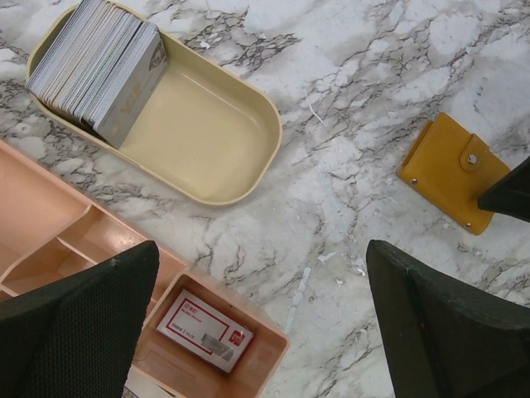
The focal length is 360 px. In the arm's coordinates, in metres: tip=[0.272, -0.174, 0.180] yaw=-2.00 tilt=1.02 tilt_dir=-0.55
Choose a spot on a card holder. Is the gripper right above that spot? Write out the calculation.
Card holder: pixel (450, 169)
Spot straight below the gripper: (231, 250)
Gap right in the picture ≈ 0.209 m
Gap up in the picture ≈ 0.076 m
Picture right, in the arm's axes = (cos(yaw), sin(yaw)) = (cos(-2.00), sin(-2.00)) = (-0.416, -0.909)
Picture up, in the arm's axes = (-sin(yaw), cos(yaw)) = (0.909, -0.416)
Move = gap right × picture right + gap up × picture up = 0.209 × (-0.416, -0.909) + 0.076 × (0.909, -0.416) = (-0.018, -0.222) m
New position = tip + move = (0.272, -0.174) + (-0.018, -0.222) = (0.254, -0.396) m
Distance to move = √((-0.018)² + (-0.222)²) = 0.223 m
Lined up (within 0.02 m)? 0.223 ≥ 0.02, so no
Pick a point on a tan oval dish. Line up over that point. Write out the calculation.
Tan oval dish: pixel (204, 137)
Spot straight below the gripper: (231, 250)
Gap right in the picture ≈ -0.025 m
Gap up in the picture ≈ 0.098 m
Picture right, in the arm's axes = (cos(yaw), sin(yaw)) = (cos(-2.00), sin(-2.00)) = (-0.416, -0.909)
Picture up, in the arm's axes = (-sin(yaw), cos(yaw)) = (0.909, -0.416)
Move = gap right × picture right + gap up × picture up = -0.025 × (-0.416, -0.909) + 0.098 × (0.909, -0.416) = (0.099, -0.018) m
New position = tip + move = (0.272, -0.174) + (0.099, -0.018) = (0.371, -0.192) m
Distance to move = √(0.099² + (-0.018)²) = 0.101 m
Lined up to begin with (within 0.02 m)? 0.101 ≥ 0.02, so no
